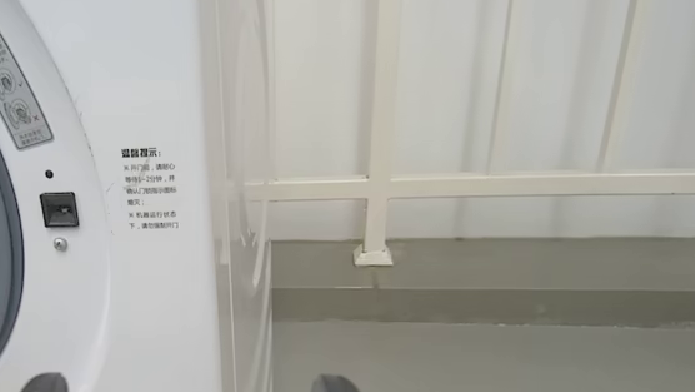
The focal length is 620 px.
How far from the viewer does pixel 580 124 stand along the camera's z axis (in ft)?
4.534

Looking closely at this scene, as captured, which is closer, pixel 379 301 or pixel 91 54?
pixel 91 54

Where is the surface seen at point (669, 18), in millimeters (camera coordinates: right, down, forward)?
(535, -291, 1328)

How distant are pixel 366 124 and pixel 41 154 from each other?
1028mm

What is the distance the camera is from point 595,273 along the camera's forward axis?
1.315 meters

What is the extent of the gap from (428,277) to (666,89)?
1.726 ft

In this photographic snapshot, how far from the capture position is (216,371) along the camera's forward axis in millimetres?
374

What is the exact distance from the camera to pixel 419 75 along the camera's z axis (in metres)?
1.356

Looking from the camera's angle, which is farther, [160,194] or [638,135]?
[638,135]

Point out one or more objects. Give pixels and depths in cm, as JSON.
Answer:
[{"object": "white railing", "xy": [620, 180], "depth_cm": 135.5}]

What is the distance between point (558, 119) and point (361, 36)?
407mm

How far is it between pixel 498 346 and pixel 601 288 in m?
0.215

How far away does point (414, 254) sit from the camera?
141.3cm

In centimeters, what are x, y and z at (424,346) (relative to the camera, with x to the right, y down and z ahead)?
(13.9, 26.9, 116.5)

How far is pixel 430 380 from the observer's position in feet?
3.465

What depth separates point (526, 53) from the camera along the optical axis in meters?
1.347

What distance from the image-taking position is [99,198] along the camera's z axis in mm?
356

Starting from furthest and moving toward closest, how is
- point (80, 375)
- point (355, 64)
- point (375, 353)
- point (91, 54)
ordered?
point (355, 64)
point (375, 353)
point (80, 375)
point (91, 54)
